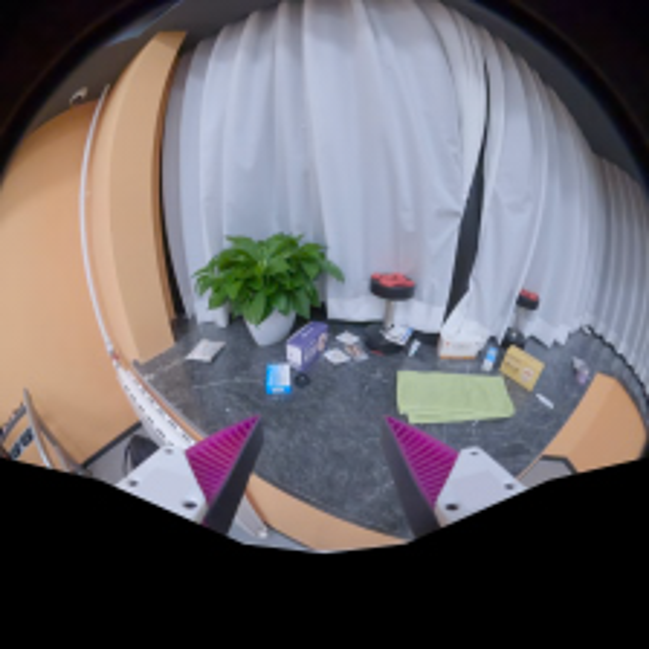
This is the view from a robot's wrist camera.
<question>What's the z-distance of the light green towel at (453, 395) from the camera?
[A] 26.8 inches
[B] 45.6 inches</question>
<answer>A</answer>
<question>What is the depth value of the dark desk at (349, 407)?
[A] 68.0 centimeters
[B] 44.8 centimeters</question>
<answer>A</answer>
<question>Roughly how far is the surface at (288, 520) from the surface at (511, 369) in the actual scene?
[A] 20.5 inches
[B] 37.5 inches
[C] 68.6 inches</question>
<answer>B</answer>
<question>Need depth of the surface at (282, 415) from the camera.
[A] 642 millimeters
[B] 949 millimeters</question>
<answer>A</answer>
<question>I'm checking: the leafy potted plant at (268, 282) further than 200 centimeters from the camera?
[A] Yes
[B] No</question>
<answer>B</answer>
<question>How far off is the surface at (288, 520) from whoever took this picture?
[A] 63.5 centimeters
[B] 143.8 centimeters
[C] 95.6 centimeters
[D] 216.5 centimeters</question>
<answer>A</answer>
